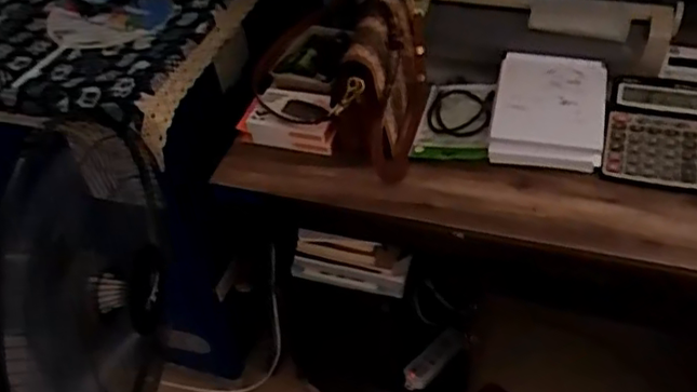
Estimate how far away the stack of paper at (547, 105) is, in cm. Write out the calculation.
Endpoints: (492, 108), (605, 119)
Actual size ≈ 16.0 cm
Size in the image = √((605 - 492)² + (119 - 108)²) = 114 px
Focal length ≈ 680 px
Distance from the camera = focal length · actual size / size in the image = 680 · 16.0 / 114 = 95.4 cm
